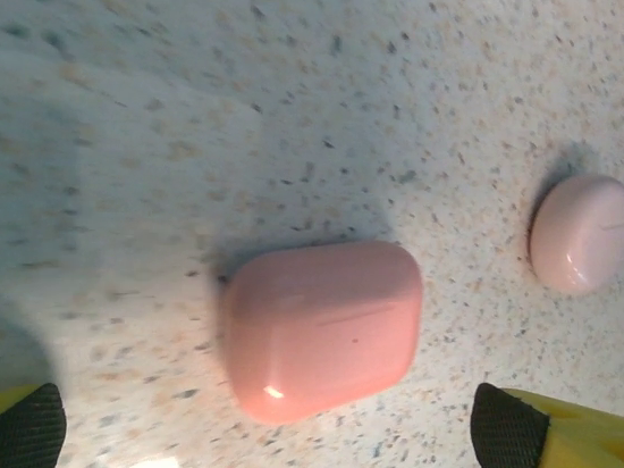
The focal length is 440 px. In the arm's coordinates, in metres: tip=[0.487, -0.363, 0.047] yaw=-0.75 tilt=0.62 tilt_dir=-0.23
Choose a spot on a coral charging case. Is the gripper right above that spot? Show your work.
Coral charging case: at (320, 329)
Spot straight below the gripper: (231, 378)
Offset right in the image ≈ 0.020 m
Offset up in the image ≈ 0.011 m
Image right, in the arm's axes = (cos(yaw), sin(yaw)) = (cos(-0.75), sin(-0.75)) = (0.732, -0.682)
Image up, in the arm's axes = (-sin(yaw), cos(yaw)) = (0.682, 0.732)
Move = offset right · image right + offset up · image up = 0.020 · (0.732, -0.682) + 0.011 · (0.682, 0.732) = (0.022, -0.006) m
New position = tip + move = (0.487, -0.363) + (0.022, -0.006) = (0.509, -0.369) m
Distance to move = √(0.022² + (-0.006)²) = 0.023 m
Lined up (within 0.02 m)? 0.023 ≥ 0.02, so no
